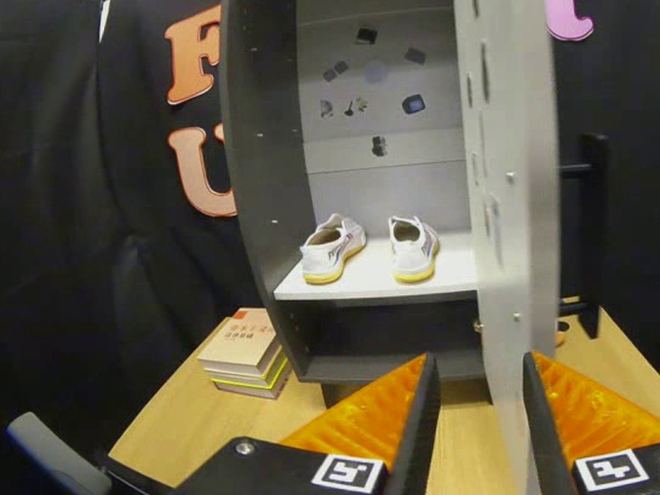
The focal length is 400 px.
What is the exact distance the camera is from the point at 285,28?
0.670m

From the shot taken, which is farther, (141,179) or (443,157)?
(141,179)

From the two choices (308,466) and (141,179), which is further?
(141,179)

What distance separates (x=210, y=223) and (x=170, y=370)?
0.629m

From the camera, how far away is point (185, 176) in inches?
43.94

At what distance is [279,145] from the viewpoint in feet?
2.271

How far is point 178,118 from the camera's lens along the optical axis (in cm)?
105.2

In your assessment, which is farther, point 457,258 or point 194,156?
point 194,156

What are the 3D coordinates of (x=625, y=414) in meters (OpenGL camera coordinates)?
(0.072, -0.057, -0.077)

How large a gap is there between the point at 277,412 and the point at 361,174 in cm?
57.7

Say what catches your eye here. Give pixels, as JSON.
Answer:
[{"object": "door", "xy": [506, 143]}]

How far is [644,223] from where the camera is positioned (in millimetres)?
798

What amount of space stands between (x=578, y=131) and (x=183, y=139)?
3.540 feet

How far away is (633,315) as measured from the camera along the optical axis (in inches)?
35.33

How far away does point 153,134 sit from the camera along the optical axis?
3.591ft

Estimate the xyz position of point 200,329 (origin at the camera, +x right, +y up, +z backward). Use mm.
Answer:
(-471, -328, -1314)

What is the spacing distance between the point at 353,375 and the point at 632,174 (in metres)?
0.860

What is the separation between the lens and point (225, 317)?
50.46 inches
